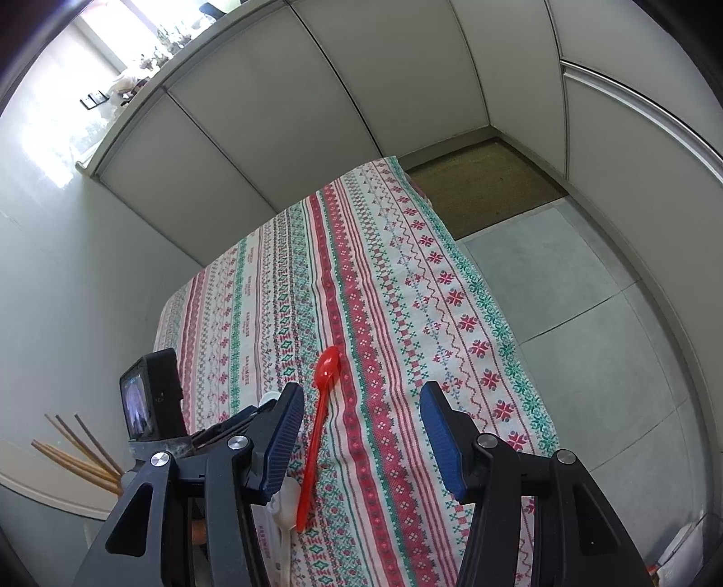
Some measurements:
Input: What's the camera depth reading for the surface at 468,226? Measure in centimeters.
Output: 68.9 cm
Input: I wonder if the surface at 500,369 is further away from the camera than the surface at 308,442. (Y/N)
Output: N
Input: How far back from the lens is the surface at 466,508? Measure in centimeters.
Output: 16.8 cm
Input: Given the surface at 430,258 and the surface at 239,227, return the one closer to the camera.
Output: the surface at 430,258
